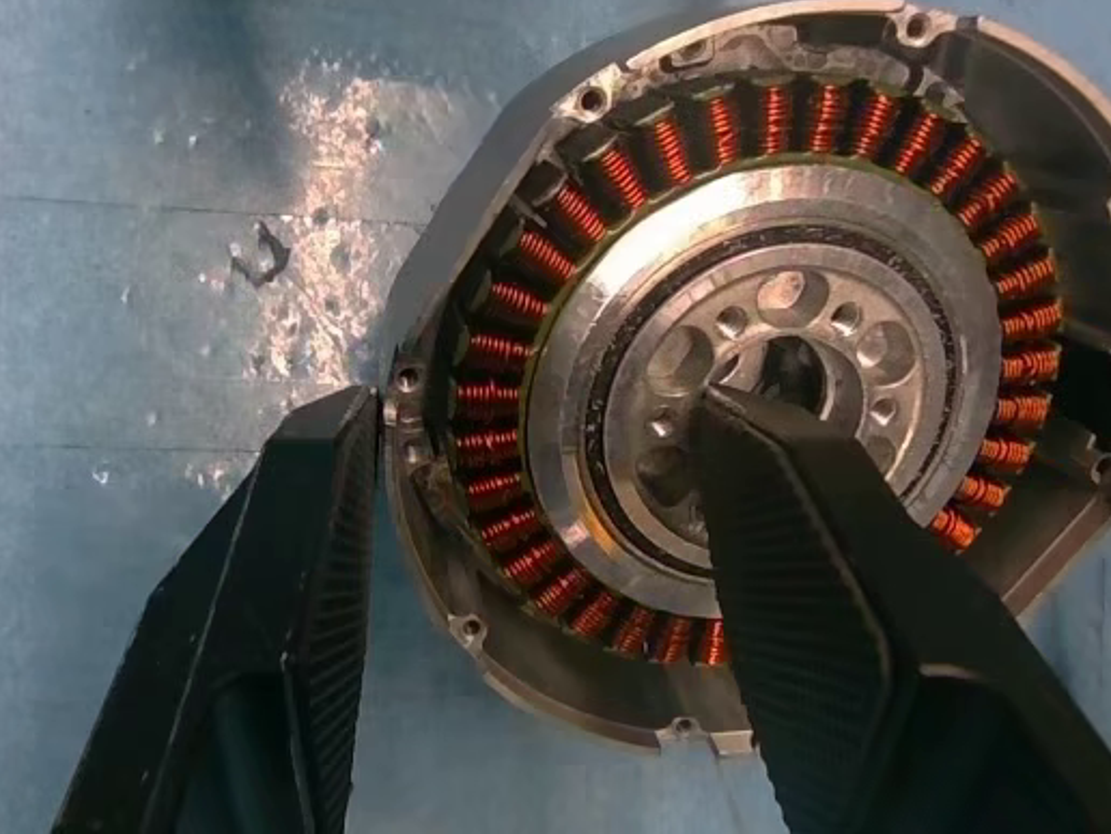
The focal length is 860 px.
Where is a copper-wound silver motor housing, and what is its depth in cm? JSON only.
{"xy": [894, 261], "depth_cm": 9.6}
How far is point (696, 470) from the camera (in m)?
0.10
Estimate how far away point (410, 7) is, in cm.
14.5
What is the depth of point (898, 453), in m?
0.10
